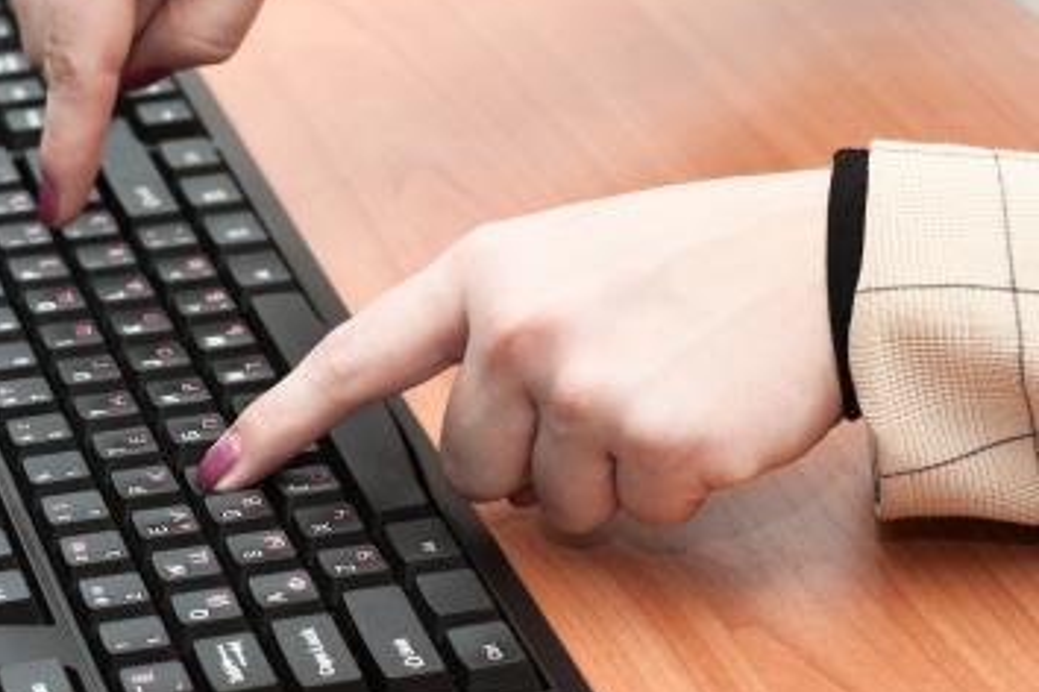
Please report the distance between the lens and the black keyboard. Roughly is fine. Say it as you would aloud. one hundred ten centimetres
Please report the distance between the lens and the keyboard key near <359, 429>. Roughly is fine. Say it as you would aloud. one hundred eleven centimetres
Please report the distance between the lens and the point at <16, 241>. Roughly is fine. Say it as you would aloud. one hundred eighteen centimetres
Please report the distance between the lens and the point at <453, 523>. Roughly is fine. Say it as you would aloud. one hundred eight centimetres
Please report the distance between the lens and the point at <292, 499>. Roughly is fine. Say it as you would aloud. one hundred seven centimetres
